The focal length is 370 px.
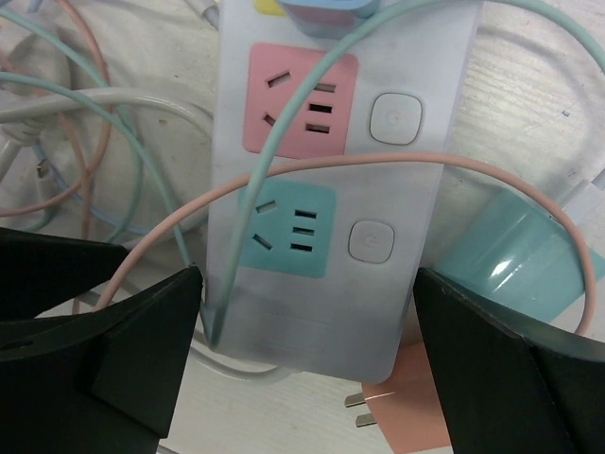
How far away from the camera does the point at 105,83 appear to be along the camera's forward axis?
0.158 m

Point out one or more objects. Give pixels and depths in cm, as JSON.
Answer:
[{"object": "pink plug", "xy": [421, 431], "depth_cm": 15.7}]

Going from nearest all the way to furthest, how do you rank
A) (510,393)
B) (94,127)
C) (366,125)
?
(510,393), (366,125), (94,127)

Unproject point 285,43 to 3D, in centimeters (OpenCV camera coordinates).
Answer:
(-0.8, -5.8, 11.4)

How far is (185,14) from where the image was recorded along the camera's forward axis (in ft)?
0.475

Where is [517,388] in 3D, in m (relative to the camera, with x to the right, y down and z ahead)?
(0.042, 0.032, 0.075)

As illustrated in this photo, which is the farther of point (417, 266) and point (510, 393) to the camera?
point (417, 266)

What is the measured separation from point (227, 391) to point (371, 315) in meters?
0.108

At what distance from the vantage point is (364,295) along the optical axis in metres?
0.137

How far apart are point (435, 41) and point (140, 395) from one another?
0.424 ft

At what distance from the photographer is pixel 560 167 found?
139 mm

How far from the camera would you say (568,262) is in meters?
0.129

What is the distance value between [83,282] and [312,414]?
0.430ft

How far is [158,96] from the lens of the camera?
0.155 meters

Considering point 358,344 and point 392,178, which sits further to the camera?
point 358,344

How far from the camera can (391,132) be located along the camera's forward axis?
0.383ft

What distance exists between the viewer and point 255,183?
124mm

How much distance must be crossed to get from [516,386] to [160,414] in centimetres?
9.6
